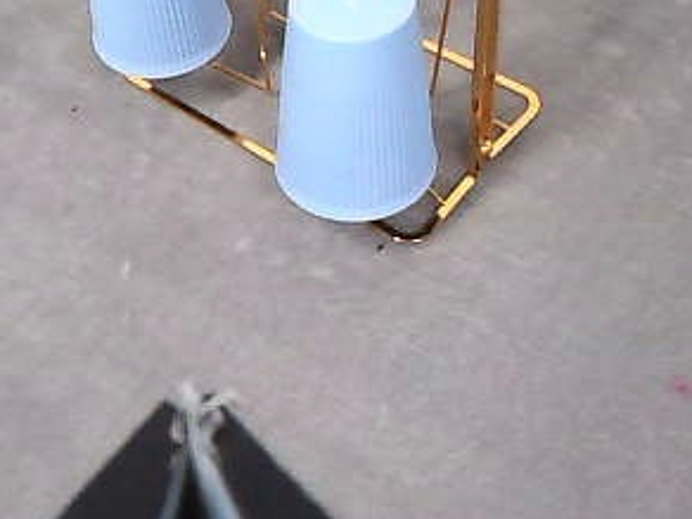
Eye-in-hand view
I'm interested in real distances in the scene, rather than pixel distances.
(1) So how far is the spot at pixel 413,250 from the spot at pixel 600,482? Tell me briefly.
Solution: roughly 147 mm
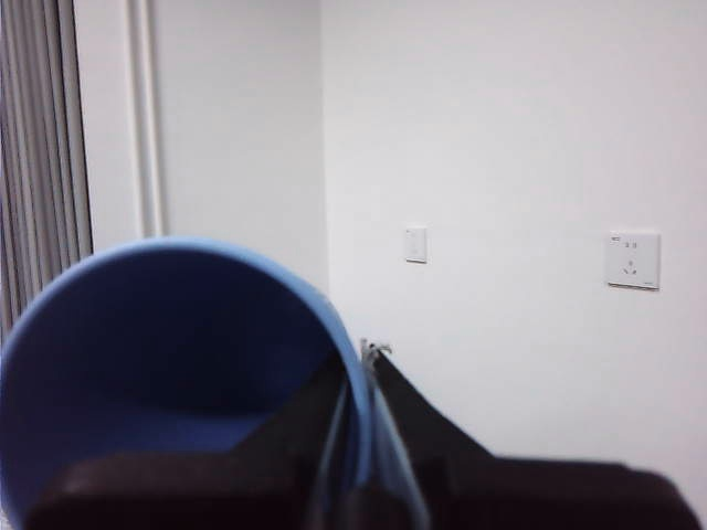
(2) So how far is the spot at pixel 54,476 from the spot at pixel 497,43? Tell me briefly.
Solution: roughly 1051 mm
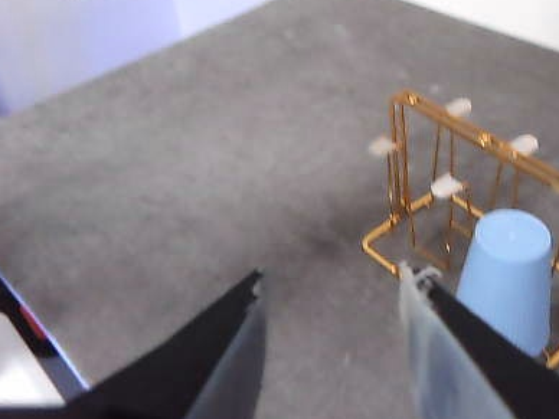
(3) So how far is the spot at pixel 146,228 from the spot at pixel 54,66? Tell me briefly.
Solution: roughly 924 mm
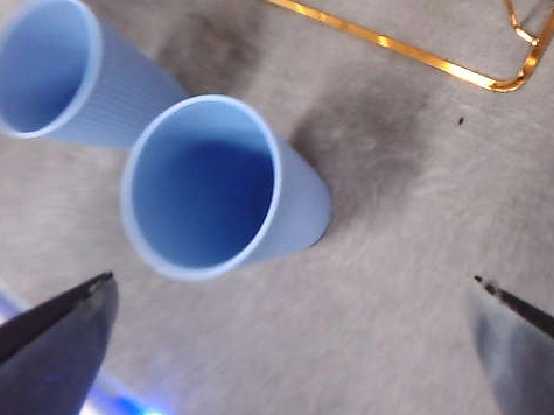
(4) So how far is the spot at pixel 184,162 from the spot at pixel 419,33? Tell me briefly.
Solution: roughly 160 mm
